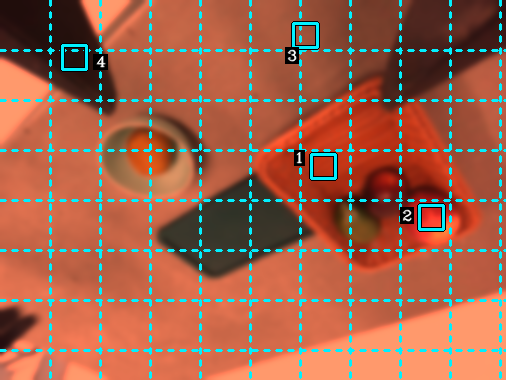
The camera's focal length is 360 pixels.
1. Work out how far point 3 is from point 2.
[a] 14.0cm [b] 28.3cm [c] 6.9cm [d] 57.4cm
[b]
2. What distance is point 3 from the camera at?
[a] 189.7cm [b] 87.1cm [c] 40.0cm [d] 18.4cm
[c]
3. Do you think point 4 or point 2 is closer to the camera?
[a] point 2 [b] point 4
[b]
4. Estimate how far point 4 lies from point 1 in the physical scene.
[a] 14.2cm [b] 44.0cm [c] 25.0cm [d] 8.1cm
[b]
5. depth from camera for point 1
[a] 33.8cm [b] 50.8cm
[b]
